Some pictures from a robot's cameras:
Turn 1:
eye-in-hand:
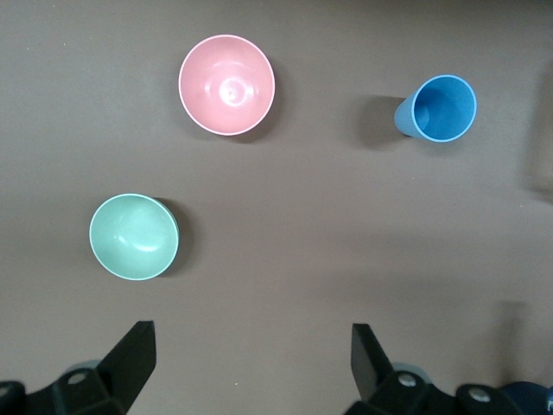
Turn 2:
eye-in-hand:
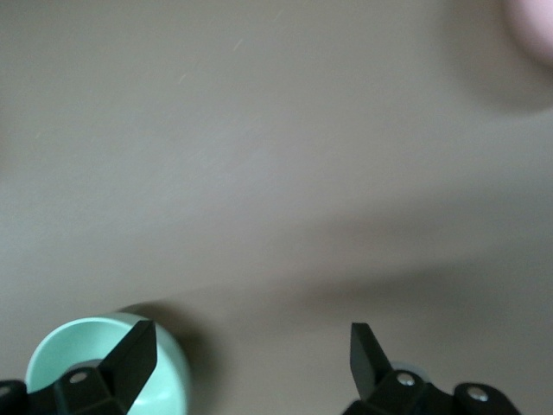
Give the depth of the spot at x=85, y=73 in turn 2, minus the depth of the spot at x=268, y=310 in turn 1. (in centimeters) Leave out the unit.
-26.6
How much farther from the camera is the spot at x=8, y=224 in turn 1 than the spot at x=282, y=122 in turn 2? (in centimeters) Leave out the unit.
26.6
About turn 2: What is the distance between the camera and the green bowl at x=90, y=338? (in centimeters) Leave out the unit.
29.2
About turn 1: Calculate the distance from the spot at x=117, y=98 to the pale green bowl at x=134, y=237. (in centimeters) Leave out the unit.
22.3
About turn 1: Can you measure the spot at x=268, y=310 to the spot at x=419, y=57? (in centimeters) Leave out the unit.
47.5
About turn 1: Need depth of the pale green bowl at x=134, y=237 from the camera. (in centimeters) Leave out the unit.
55.3
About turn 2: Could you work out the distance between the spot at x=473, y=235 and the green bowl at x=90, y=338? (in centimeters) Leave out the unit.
34.0
